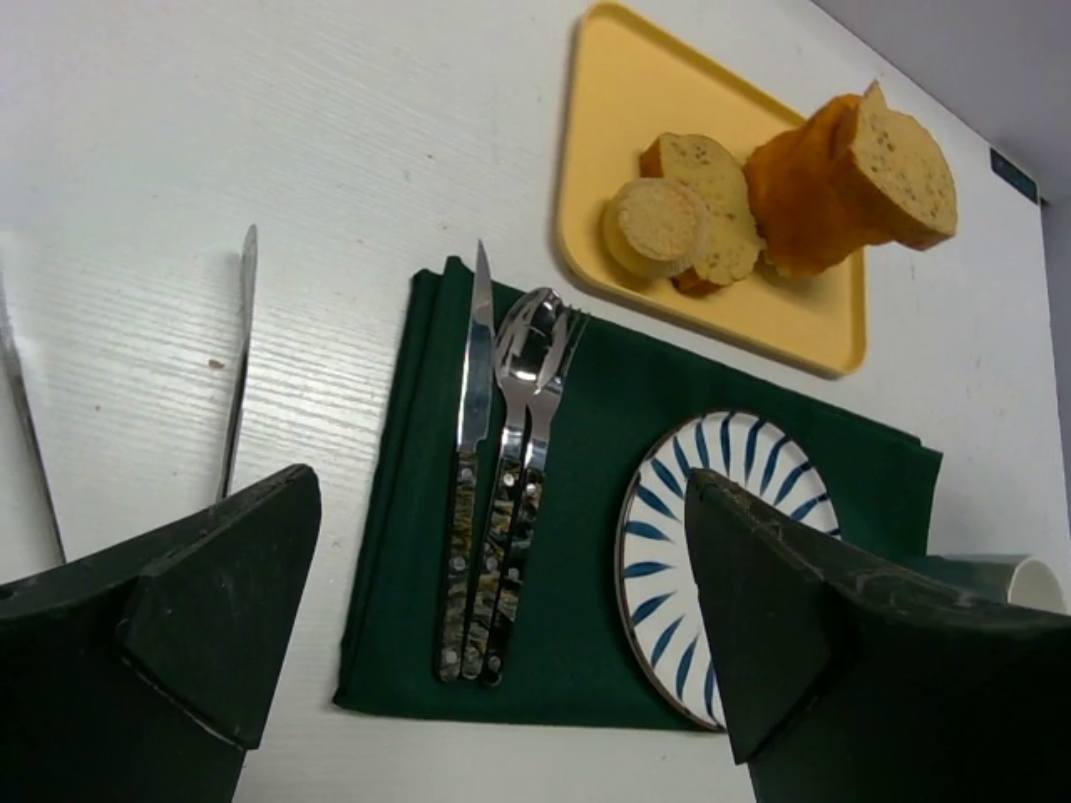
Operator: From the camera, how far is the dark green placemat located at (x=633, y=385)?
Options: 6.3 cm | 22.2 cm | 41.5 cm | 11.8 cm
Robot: 41.5 cm
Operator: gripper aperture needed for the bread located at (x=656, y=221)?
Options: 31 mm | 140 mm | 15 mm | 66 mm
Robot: 66 mm
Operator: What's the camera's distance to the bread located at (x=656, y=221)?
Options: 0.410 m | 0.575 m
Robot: 0.410 m
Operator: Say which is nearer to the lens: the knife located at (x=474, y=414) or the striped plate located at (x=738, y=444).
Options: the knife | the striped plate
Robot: the knife
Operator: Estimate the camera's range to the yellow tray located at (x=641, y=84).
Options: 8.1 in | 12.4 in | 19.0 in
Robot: 19.0 in
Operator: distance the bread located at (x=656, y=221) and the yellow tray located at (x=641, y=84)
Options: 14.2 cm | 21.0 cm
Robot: 14.2 cm
